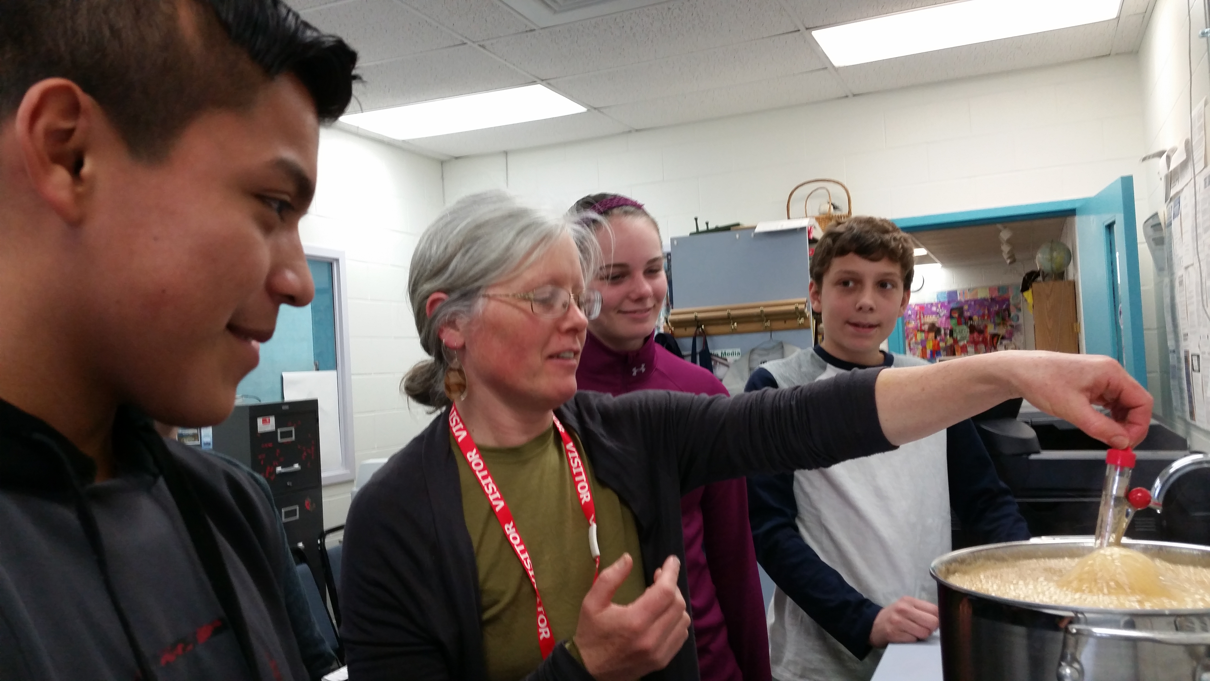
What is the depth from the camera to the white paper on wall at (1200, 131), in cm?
259.2
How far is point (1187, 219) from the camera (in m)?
2.787
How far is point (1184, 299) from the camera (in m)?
3.023
